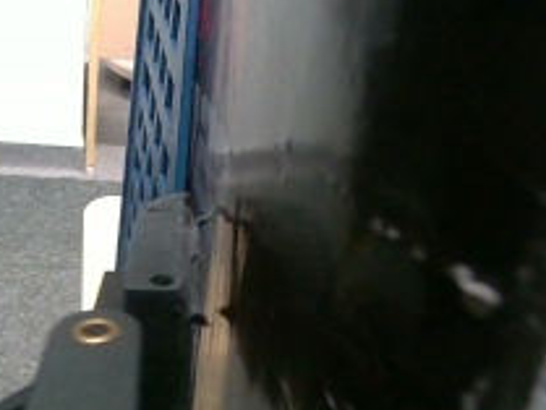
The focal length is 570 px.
Range to the surface at (69, 406)?
0.06 metres
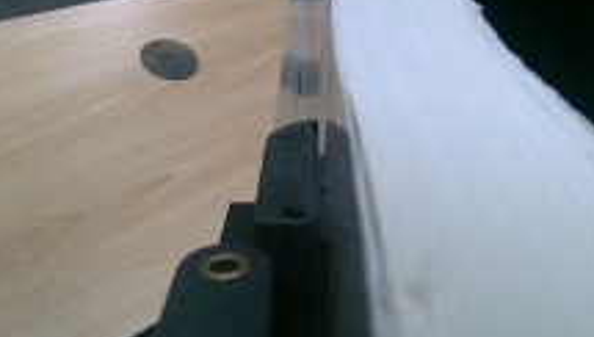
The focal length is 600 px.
Range to the surface at (153, 12)?
0.54 metres
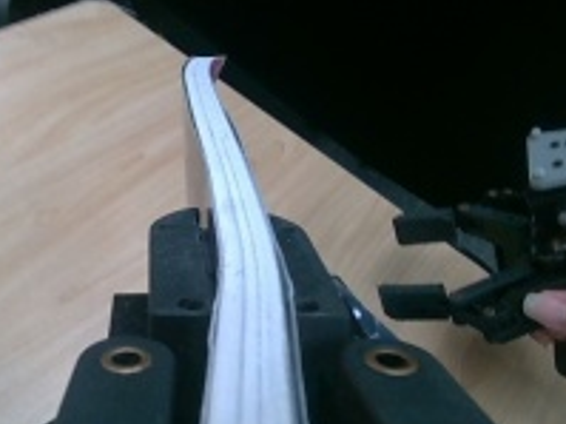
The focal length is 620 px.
Range to the surface at (149, 61)?
0.56 metres
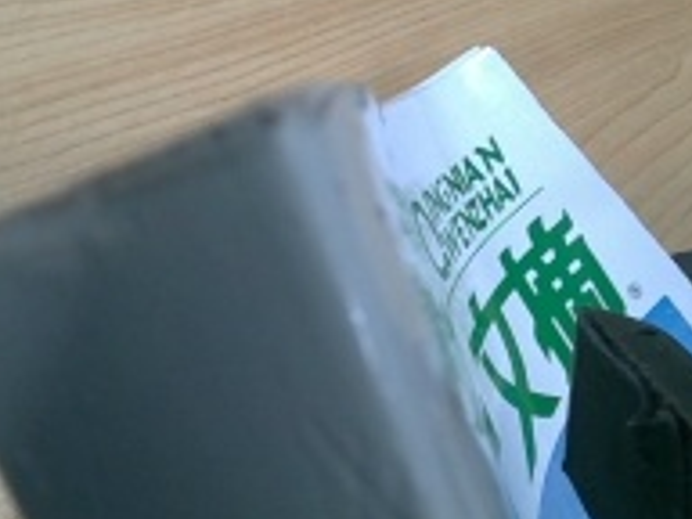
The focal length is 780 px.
Range to the surface at (34, 185)?
0.15 metres
